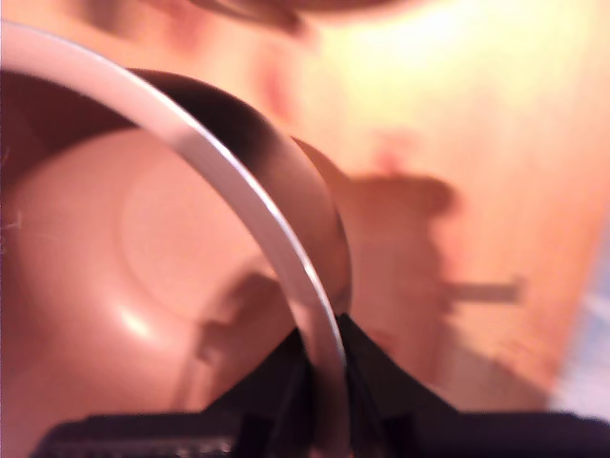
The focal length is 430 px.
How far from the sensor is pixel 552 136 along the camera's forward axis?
287 millimetres

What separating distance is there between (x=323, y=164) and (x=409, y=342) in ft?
0.53

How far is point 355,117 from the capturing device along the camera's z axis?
0.31 metres

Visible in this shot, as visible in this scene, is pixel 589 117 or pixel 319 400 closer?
pixel 319 400

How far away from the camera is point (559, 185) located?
0.29 metres

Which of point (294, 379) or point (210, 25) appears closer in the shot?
point (294, 379)

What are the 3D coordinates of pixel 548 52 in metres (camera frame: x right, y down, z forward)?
(0.151, -0.110, 0.273)

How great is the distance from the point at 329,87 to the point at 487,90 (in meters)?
0.11

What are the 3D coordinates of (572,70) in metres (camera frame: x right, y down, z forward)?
(0.166, -0.099, 0.272)

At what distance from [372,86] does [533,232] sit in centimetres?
15.4

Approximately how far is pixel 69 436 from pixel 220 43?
1.020 ft

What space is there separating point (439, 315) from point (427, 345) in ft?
0.10

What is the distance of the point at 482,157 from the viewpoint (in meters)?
0.30

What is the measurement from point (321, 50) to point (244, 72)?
0.198 feet

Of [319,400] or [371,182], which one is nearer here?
[319,400]

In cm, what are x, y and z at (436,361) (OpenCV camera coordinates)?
(10.5, 11.0, 35.7)

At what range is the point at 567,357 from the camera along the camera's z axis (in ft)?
1.08

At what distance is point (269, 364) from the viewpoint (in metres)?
0.10

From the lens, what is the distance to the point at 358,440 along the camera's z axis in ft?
0.32

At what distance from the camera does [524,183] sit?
11.80 inches

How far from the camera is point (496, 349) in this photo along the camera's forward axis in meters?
0.34
